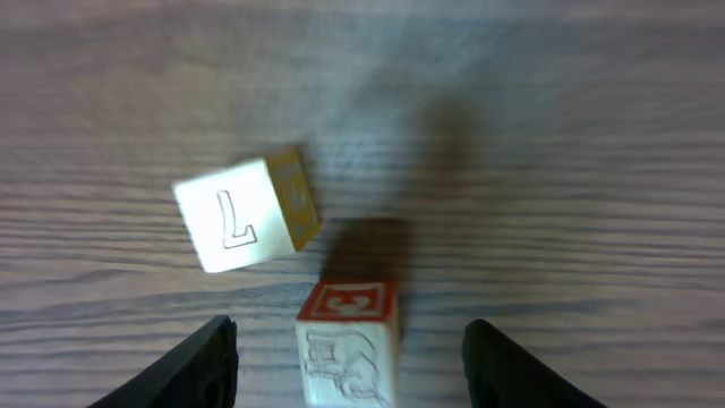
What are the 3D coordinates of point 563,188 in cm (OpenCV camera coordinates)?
(6.7, -0.4, 12.0)

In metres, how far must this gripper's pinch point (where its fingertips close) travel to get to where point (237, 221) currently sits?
0.048

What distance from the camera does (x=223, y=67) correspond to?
0.129m

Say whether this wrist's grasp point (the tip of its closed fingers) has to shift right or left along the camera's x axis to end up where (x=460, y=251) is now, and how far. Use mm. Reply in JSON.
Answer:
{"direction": "right", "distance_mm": 36}

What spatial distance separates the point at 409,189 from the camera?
0.128 metres

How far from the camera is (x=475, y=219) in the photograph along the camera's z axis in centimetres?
12.7

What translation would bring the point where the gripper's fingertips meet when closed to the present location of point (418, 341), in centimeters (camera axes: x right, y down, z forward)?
(2.3, 1.8, 4.5)

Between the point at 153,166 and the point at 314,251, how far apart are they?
71 millimetres

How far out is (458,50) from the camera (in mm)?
117

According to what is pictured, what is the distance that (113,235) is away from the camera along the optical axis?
0.495 feet

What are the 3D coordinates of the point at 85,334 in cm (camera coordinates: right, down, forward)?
(-12.4, 6.0, 16.4)

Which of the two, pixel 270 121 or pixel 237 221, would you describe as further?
pixel 270 121

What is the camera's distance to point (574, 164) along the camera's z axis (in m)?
0.118

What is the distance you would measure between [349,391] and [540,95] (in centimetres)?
11.1

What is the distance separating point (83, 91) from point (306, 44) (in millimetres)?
90

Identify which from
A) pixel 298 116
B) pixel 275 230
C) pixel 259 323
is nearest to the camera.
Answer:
pixel 275 230

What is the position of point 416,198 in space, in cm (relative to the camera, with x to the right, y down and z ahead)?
(2.0, -0.1, 12.9)

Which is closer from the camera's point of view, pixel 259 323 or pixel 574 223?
pixel 574 223

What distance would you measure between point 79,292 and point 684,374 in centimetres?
23.9

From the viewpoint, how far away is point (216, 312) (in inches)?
5.95

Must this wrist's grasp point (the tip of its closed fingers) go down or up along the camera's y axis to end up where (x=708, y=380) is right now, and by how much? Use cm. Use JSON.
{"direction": "down", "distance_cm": 2.7}

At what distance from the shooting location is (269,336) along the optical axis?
0.150 meters

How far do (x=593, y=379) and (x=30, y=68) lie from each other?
24.2 centimetres

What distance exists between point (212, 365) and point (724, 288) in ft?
0.512

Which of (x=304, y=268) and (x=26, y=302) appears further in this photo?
(x=26, y=302)

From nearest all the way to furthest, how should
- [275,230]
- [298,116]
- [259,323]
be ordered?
[275,230]
[298,116]
[259,323]

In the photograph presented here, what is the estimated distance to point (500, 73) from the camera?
11.6 cm
